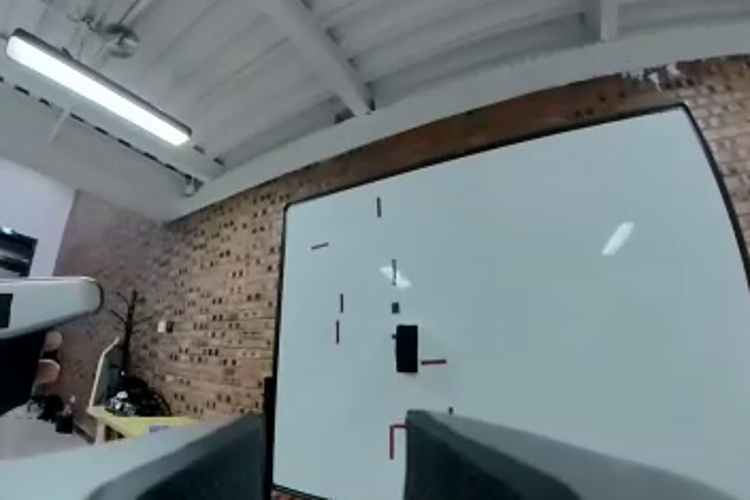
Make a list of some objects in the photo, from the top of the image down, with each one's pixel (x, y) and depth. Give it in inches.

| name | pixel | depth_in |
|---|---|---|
| fluorescent ceiling light | [169, 126] | 70.6 |
| black whiteboard eraser | [405, 337] | 29.2 |
| yellow table | [126, 426] | 62.4 |

